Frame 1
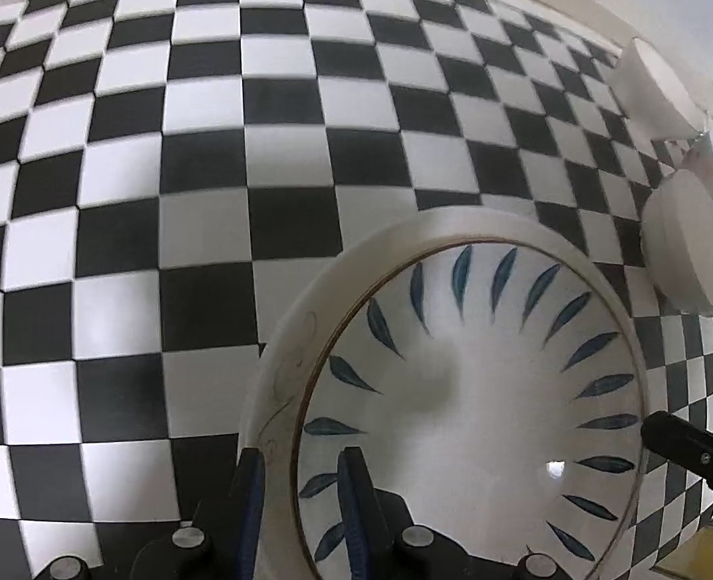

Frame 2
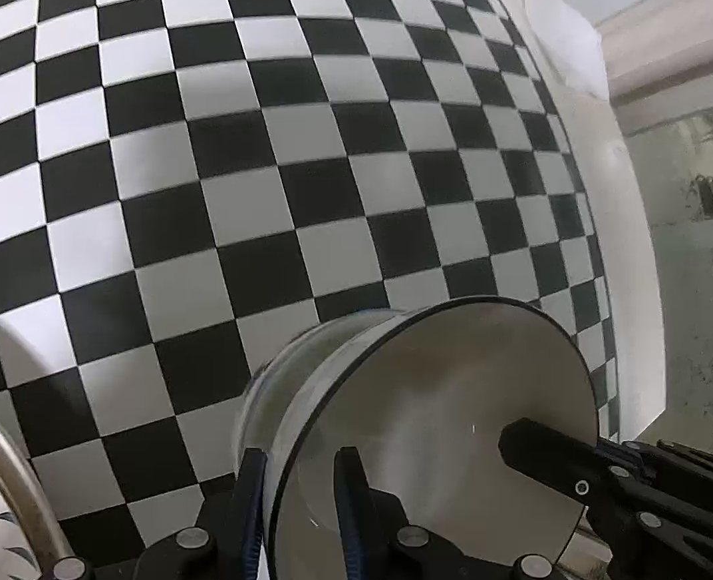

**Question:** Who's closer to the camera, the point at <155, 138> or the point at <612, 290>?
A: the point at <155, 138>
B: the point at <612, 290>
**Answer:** A

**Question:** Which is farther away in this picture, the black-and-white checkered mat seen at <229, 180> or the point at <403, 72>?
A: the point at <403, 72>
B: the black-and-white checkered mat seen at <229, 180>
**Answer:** A

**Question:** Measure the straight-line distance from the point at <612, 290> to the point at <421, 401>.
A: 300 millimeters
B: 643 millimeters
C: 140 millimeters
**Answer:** A

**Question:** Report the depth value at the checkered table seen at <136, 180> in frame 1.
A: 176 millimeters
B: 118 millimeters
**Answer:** A

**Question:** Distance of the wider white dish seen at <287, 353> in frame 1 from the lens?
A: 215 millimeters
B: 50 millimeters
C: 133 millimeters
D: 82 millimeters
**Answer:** C

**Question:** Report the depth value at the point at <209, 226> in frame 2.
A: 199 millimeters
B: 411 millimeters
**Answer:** A

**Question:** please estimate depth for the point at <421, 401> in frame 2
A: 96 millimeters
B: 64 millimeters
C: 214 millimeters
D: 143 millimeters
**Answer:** D

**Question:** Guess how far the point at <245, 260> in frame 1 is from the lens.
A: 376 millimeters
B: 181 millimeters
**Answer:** B

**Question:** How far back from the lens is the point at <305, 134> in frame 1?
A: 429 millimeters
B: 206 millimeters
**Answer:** B

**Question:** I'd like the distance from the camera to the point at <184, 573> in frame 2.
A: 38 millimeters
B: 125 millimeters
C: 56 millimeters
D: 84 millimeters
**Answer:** C

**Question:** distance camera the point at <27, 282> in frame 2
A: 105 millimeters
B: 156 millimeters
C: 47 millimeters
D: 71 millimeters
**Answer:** B

